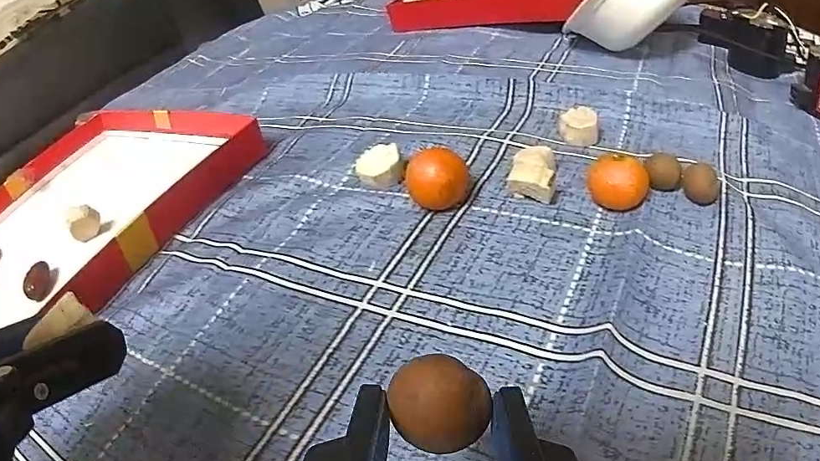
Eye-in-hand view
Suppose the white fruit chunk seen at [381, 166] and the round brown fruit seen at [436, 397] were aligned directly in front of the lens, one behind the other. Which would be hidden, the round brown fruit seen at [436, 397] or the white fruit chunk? The white fruit chunk
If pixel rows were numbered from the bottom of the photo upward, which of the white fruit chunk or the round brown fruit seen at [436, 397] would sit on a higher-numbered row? The white fruit chunk
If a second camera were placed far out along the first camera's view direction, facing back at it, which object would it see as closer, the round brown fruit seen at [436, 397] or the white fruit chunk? The white fruit chunk
